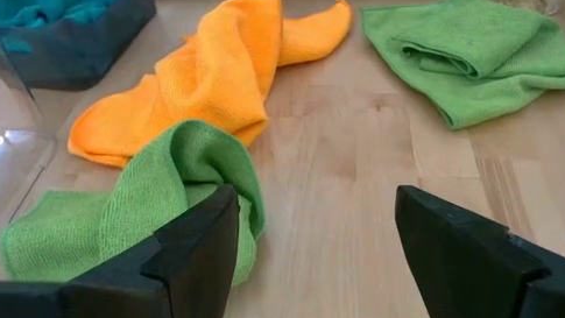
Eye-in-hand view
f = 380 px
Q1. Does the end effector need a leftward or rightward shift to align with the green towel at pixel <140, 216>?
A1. left

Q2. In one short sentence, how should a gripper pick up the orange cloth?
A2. Pinch a raised fold of the cloth and lift it straight up.

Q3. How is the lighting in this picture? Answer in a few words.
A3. Bright and fairly even

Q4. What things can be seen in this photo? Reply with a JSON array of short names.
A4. ["green cloth", "orange cloth", "green cloth", "dark container with teal fabric", "clear plastic object", "wooden surface", "black gripper fingers"]

